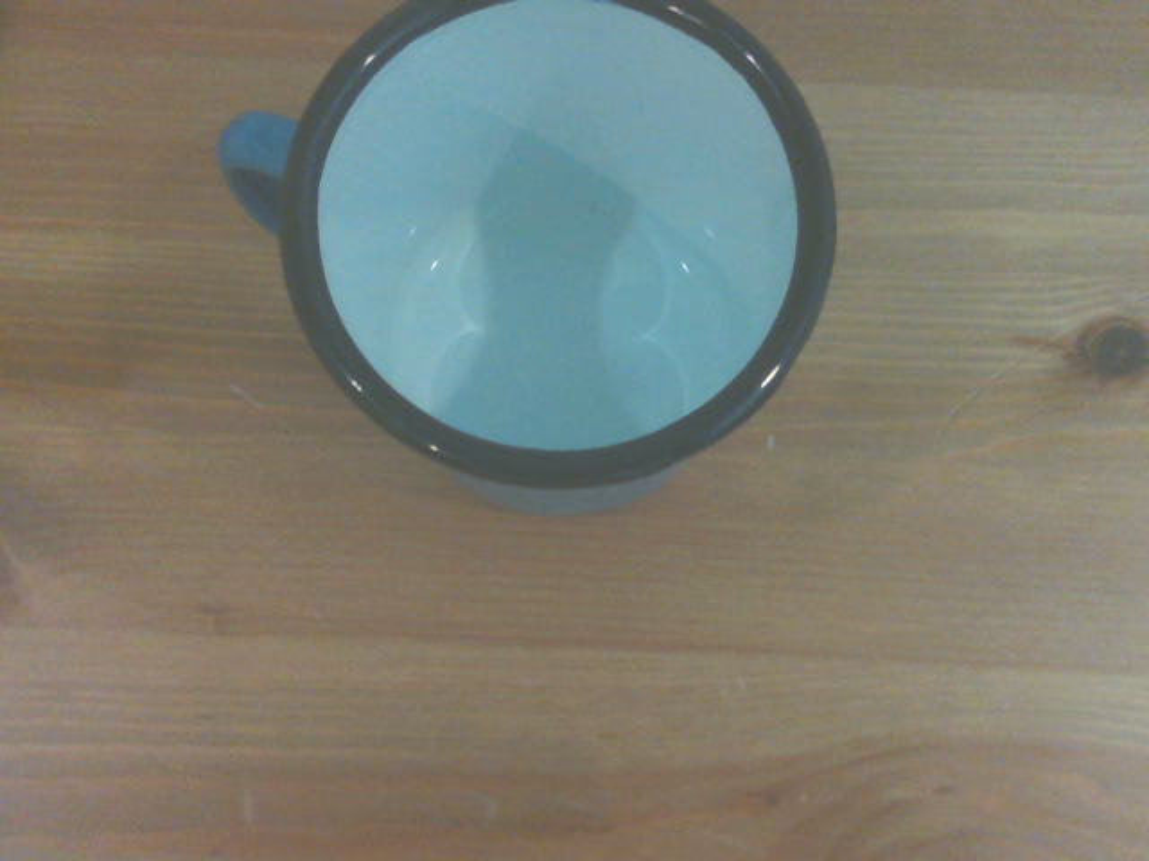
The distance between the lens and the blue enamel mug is 249 mm.
